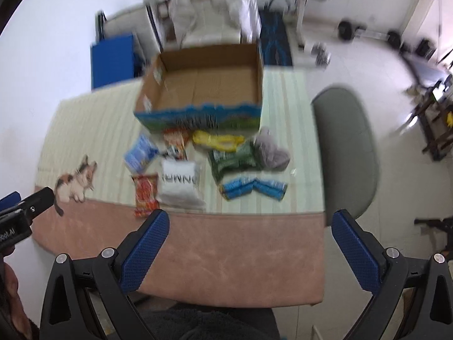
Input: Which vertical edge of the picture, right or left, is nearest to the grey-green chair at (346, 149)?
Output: Right
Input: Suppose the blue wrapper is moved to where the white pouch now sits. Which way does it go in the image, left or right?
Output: Left
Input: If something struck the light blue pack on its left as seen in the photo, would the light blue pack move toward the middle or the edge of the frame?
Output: The middle
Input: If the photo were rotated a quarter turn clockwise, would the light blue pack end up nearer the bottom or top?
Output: Top
